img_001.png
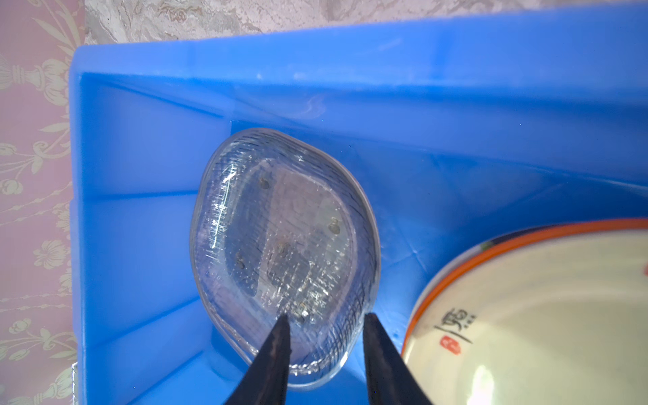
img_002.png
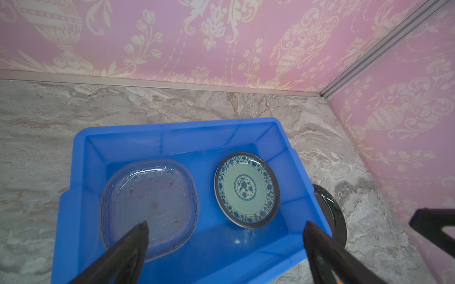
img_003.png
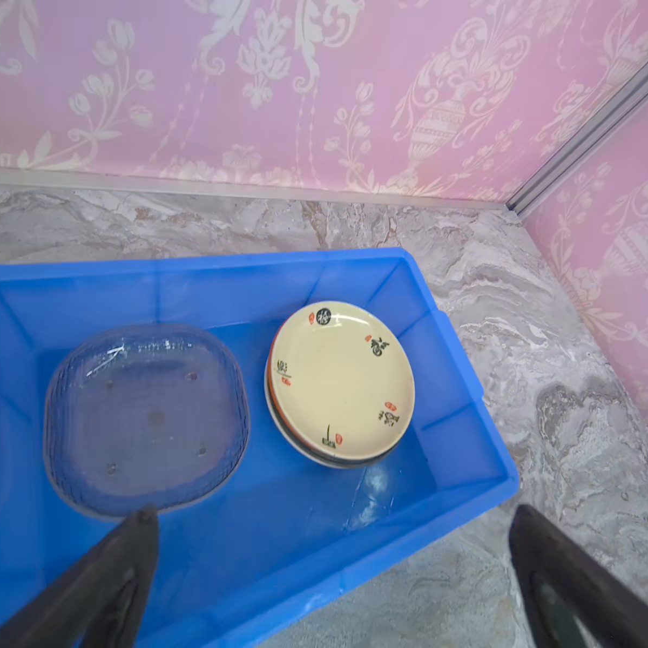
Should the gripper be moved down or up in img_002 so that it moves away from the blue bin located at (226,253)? up
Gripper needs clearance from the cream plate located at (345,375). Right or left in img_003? left
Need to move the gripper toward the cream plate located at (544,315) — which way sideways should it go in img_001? right
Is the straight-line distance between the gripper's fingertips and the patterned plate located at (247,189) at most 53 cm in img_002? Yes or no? yes
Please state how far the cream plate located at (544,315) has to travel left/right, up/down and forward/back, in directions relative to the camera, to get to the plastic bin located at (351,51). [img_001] 8.0 cm to the left, then 7.3 cm up, then 3.8 cm back
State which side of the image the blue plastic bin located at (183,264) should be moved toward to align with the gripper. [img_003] right
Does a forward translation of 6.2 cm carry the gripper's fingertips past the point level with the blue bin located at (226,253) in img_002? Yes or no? no
